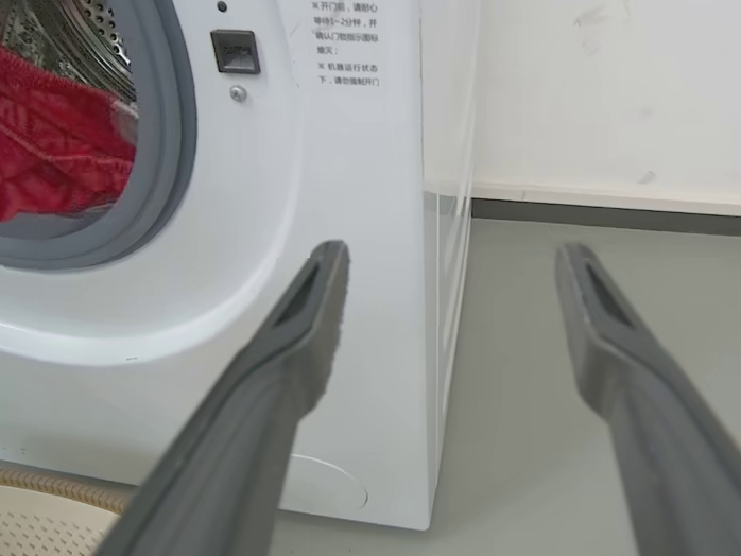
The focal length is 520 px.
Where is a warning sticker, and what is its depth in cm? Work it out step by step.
Pixel: (344, 7)
Endpoints: (308, 35), (381, 32)
Span in pixels = √((381 − 308)² + (35 − 32)²) = 73 px
Physical span ≈ 3.4 cm
Distance = focal length × physical span / span in pixels = 520 × 3.4 / 73 = 24.2 cm
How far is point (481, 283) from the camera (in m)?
0.853
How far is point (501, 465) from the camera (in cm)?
59.3
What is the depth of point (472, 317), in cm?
79.1
